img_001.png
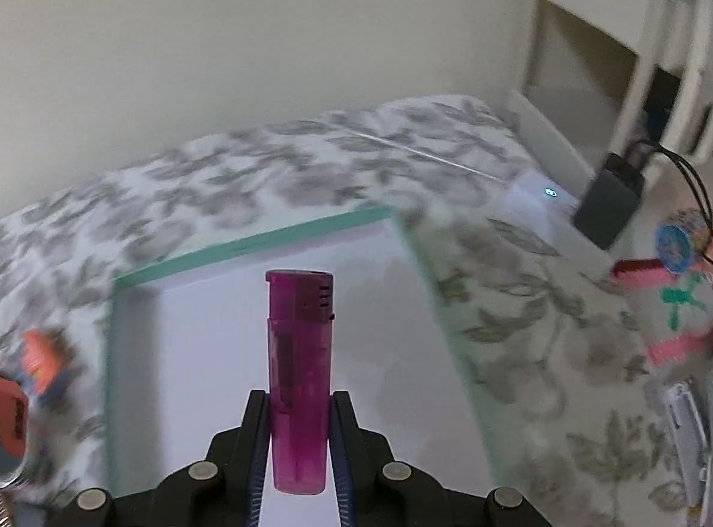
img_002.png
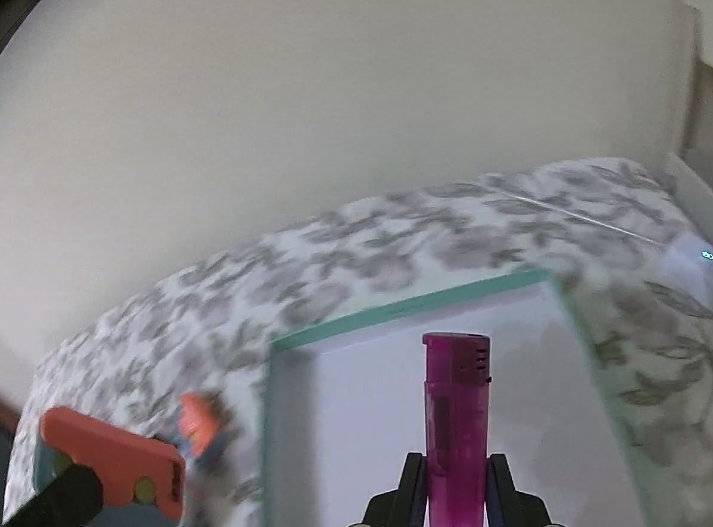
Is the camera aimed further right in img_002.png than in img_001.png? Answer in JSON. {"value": "no"}
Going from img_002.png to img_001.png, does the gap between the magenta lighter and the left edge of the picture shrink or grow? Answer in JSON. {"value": "shrink"}
